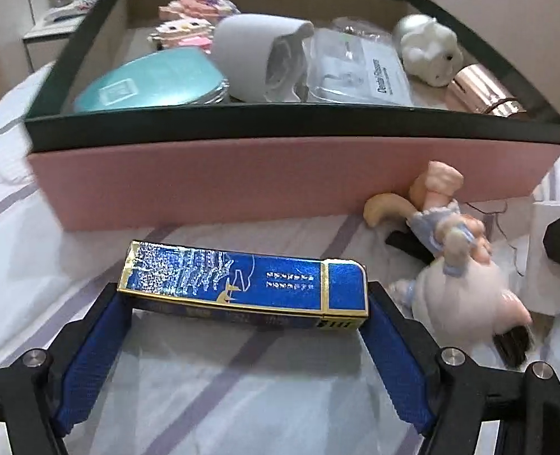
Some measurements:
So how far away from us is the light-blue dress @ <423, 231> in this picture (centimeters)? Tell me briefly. Somewhere near 12.7 cm.
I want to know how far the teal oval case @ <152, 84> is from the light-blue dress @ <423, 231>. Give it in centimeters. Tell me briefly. It comes to 12.9 cm.
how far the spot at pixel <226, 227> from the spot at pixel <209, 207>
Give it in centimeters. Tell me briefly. It comes to 1.3 cm.
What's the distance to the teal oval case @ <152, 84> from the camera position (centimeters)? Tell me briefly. It's roughly 13.6 cm from the lens.
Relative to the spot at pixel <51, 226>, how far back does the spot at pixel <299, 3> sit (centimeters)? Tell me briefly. by 14.4 cm
